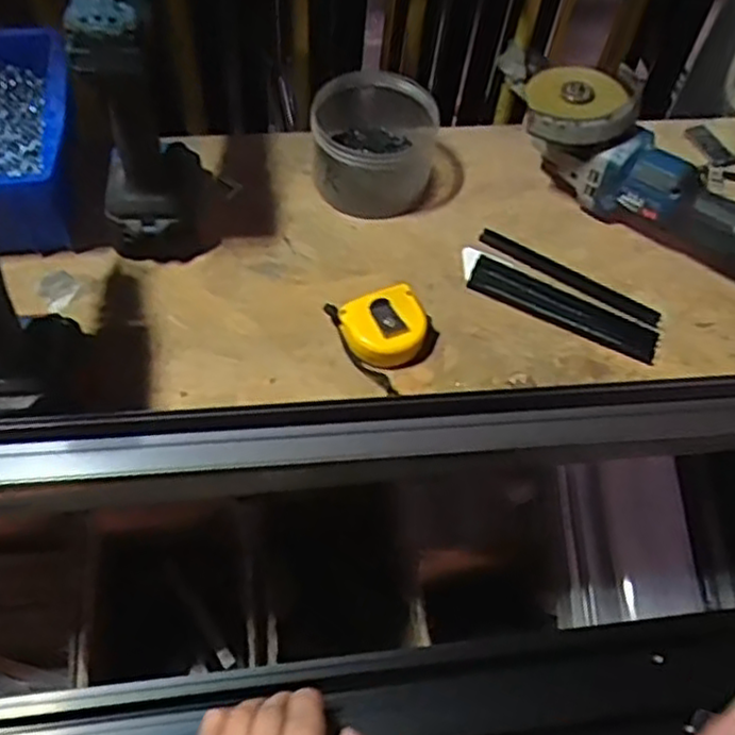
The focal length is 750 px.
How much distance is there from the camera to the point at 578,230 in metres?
0.736

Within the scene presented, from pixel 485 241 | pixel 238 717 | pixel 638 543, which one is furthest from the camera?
pixel 638 543

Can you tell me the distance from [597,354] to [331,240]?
25.9 cm

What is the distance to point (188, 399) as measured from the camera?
601 millimetres

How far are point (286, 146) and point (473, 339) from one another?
0.292 m

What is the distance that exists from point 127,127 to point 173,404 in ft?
0.717

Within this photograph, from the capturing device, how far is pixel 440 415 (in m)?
0.593

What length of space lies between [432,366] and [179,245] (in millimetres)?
252

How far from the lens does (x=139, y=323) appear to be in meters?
0.640

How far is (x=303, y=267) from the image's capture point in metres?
0.682

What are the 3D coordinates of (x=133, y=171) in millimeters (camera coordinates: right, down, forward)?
(-191, -159, 623)

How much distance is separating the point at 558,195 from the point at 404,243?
0.168 metres

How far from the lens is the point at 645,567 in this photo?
3.301 feet

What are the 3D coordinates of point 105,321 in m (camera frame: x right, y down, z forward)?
(-0.220, -0.038, 0.638)

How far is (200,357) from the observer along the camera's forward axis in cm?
62.1

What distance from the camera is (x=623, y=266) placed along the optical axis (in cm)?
71.1

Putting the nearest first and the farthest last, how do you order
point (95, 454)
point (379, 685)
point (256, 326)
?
point (379, 685) < point (95, 454) < point (256, 326)

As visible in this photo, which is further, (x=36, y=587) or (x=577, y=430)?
(x=36, y=587)

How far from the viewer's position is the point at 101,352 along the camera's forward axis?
61.1cm

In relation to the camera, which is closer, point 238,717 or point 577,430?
point 238,717

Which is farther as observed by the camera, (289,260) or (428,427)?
(289,260)

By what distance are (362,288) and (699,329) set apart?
30.2 centimetres

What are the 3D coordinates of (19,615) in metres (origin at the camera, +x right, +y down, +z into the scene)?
(-0.496, 0.354, 1.061)
